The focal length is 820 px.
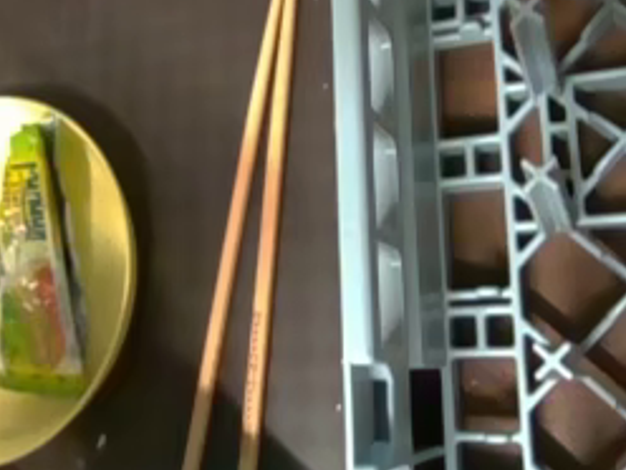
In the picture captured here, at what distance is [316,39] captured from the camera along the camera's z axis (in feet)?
1.23

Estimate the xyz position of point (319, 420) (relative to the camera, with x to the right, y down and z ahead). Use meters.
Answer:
(0.002, 0.077, 0.347)

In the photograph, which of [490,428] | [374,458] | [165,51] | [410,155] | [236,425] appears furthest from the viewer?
[165,51]

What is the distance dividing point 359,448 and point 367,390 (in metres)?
0.02

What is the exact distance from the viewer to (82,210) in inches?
15.83

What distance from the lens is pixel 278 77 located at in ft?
1.23

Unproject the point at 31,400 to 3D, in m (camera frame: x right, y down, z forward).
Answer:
(-0.139, 0.081, 0.395)

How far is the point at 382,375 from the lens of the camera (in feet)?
0.83

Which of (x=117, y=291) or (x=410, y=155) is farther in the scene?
(x=117, y=291)

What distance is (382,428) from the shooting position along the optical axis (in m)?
0.25

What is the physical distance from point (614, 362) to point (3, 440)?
0.28 meters

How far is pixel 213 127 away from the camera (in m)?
0.39

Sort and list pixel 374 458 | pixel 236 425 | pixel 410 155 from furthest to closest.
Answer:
1. pixel 236 425
2. pixel 410 155
3. pixel 374 458

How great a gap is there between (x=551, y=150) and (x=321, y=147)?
0.10 m

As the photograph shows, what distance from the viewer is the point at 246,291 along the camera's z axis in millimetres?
368

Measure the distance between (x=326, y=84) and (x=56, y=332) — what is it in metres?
0.17

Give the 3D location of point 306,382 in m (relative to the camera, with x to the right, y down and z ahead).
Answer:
(-0.003, 0.063, 0.351)

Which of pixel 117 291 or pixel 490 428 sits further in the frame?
pixel 117 291

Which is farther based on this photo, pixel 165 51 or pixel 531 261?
pixel 165 51

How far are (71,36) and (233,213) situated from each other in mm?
143

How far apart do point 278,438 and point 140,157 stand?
15.0cm

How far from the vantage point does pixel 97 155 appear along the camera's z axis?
0.39 m

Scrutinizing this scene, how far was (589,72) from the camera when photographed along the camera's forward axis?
0.32 meters
